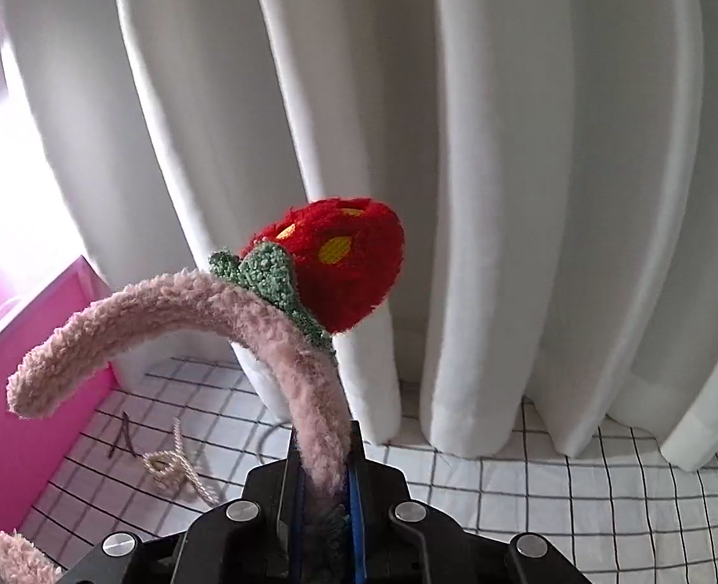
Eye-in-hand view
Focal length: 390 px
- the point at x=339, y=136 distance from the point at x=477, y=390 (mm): 210
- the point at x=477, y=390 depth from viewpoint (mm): 294
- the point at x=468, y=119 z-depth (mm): 194
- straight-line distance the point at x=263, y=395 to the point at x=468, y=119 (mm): 310
